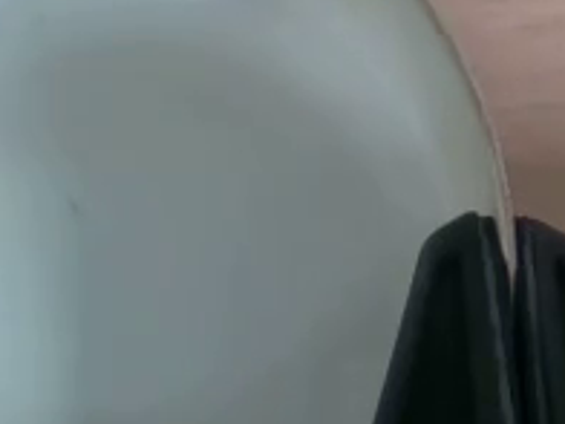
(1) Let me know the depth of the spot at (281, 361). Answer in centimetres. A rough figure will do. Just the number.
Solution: 15
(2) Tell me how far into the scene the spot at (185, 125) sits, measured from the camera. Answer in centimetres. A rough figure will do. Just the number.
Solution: 16
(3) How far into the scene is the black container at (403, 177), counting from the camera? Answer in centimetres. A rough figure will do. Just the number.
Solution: no black container in view
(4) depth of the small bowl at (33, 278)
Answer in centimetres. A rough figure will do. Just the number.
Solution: 17
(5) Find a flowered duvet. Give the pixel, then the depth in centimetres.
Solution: not in frame
